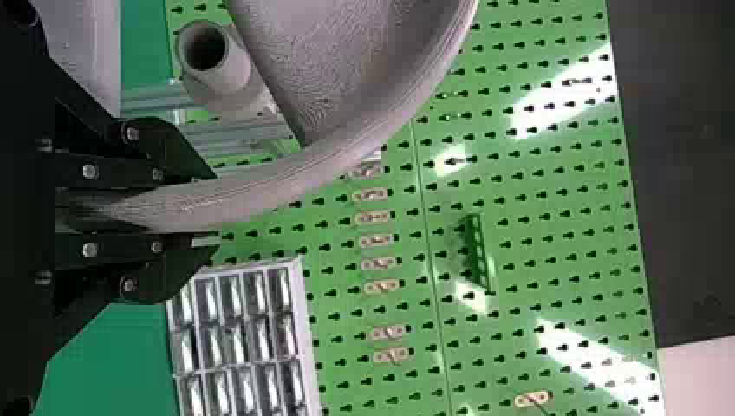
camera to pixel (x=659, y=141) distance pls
Somewhere near 942mm.
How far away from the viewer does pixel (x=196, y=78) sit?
It's 260mm away.
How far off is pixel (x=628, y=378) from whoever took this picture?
Estimated at 843mm.
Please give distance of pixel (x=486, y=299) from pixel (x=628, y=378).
Roughly 382mm.
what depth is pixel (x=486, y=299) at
Roughly 825mm.
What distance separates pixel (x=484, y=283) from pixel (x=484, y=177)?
About 233mm.
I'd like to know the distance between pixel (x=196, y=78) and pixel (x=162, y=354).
Approximately 526mm.
